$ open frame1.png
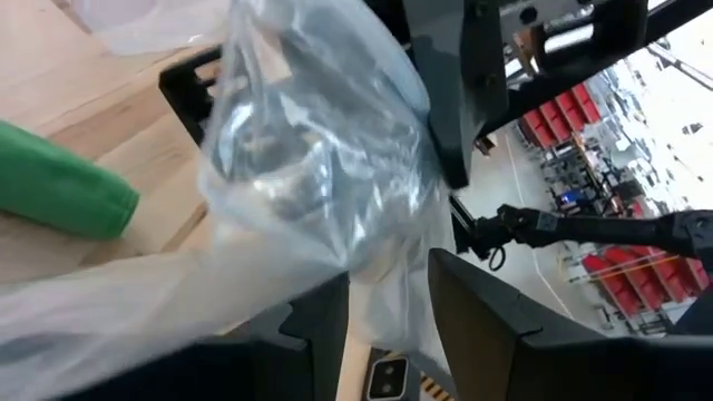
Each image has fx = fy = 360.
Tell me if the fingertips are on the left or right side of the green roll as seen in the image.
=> Right
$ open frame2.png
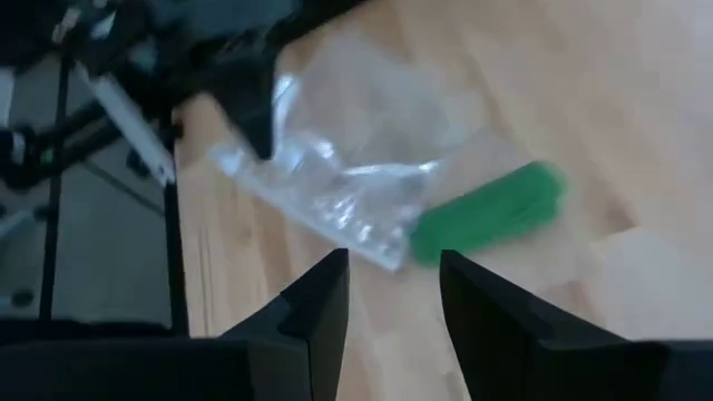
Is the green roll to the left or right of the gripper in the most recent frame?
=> Right
